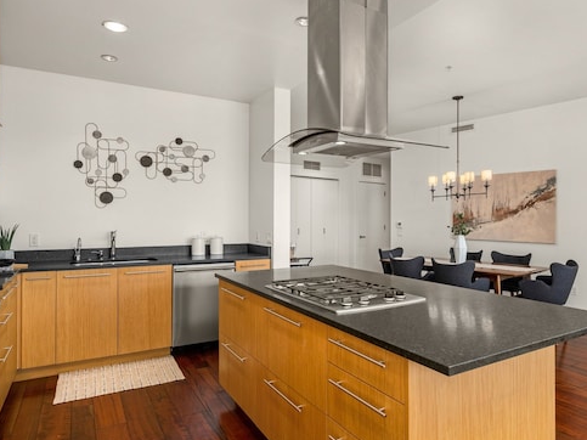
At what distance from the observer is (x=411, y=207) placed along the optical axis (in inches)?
284

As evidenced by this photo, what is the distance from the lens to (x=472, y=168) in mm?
6188

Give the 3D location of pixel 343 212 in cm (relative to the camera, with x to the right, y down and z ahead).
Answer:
(98, -15, 788)

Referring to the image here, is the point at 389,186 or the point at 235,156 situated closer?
the point at 235,156

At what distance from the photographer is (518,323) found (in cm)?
155

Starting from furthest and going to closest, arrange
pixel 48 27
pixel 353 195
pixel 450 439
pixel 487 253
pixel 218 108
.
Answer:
1. pixel 353 195
2. pixel 487 253
3. pixel 218 108
4. pixel 48 27
5. pixel 450 439

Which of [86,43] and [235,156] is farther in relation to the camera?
[235,156]

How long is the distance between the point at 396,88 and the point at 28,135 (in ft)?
12.4

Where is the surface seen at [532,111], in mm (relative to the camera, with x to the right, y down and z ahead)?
(3307, -1501, 5429)

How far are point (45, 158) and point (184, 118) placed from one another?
137 cm

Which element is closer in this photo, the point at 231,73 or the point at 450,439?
the point at 450,439

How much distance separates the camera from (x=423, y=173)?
23.0 feet

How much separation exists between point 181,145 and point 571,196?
485cm

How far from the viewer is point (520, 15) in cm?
289

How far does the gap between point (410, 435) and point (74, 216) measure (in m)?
3.84

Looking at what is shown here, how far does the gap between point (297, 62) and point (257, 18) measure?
82 centimetres

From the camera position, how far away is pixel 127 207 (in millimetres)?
4301

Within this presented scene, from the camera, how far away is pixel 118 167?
4.26 meters

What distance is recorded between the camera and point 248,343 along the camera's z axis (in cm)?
250

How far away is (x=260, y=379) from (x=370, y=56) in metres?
1.92

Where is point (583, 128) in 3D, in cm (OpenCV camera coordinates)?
(367, -116, 492)

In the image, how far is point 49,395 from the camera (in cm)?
313

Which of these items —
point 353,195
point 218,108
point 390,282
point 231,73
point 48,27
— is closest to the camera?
point 390,282
